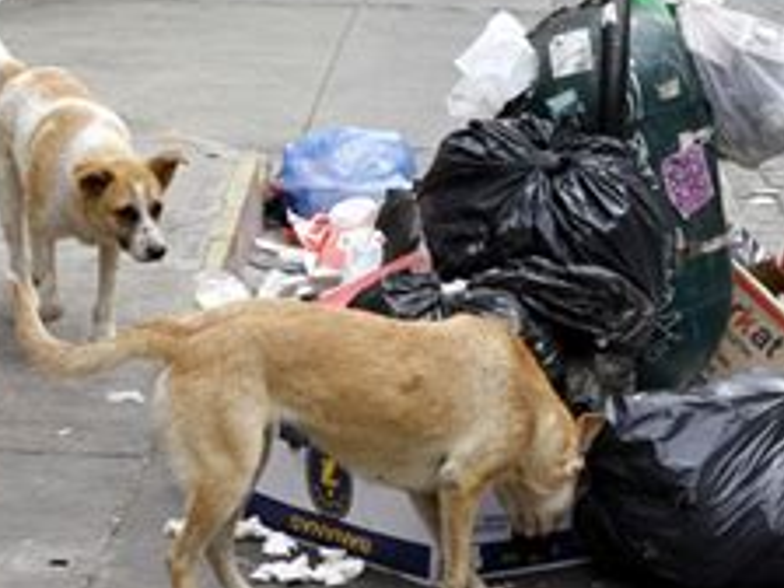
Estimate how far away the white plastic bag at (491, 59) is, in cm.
695.3
